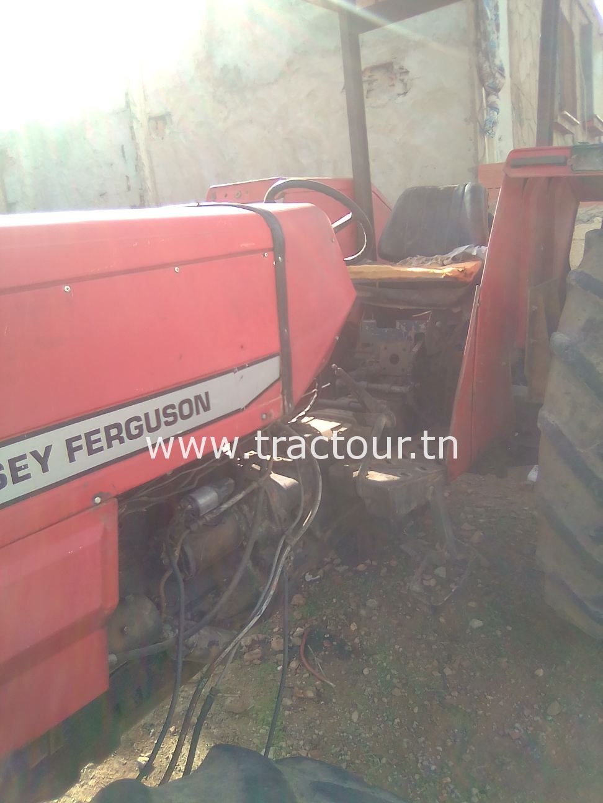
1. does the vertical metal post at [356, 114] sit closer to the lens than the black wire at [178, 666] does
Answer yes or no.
no
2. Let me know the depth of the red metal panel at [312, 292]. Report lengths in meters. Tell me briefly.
Around 2.41 m.
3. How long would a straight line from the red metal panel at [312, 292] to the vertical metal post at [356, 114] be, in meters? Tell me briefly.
Close to 1.84 m.
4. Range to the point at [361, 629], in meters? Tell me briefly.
3.06 m, roughly.
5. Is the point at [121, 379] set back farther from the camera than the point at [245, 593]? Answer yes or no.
no
